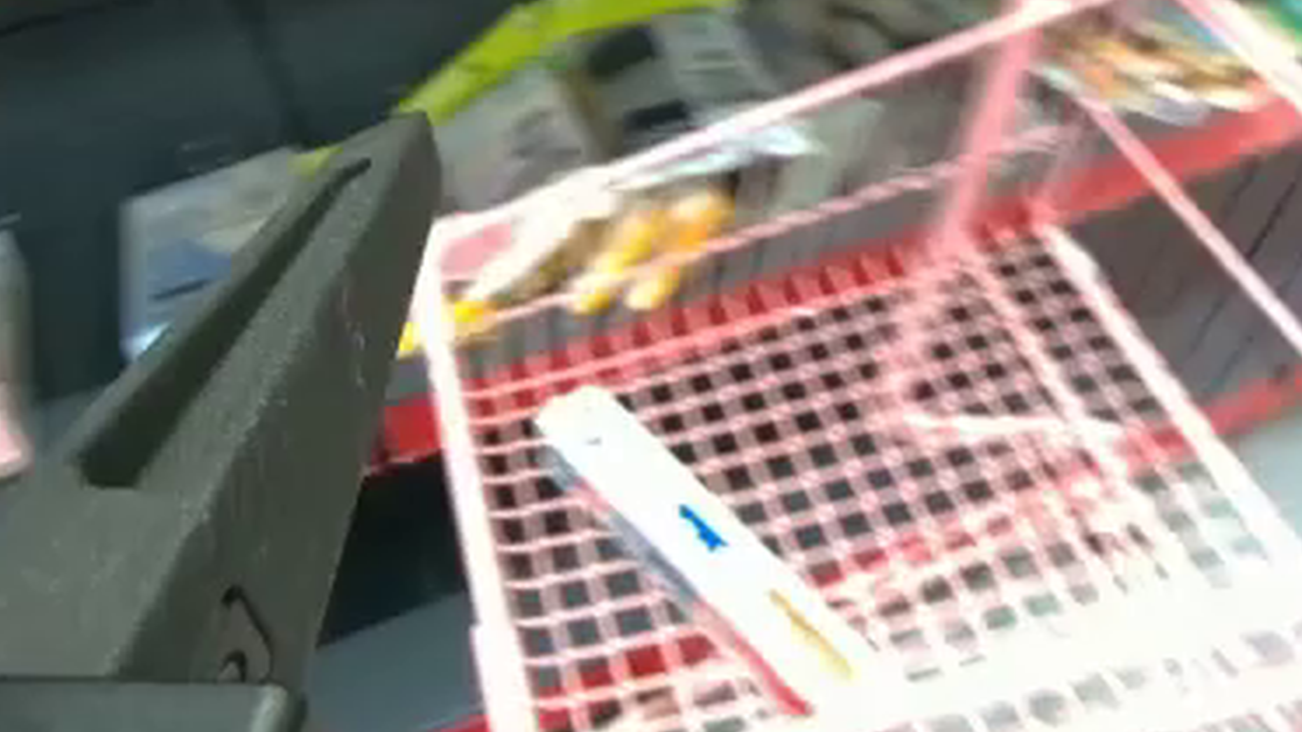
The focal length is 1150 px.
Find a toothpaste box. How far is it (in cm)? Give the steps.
Position in the image: (771, 618)
Opposite edges: (672, 586), (736, 521)
Span in pixels = sqrt((736 - 672)^2 + (586 - 521)^2) = 91 px
True span ≈ 4.0 cm
Distance from the camera = focal length * true span / span in pixels = 1150 * 4.0 / 91 = 50.5 cm
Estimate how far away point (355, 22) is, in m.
0.89
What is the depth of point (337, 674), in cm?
99.5
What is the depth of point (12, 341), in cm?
74.6
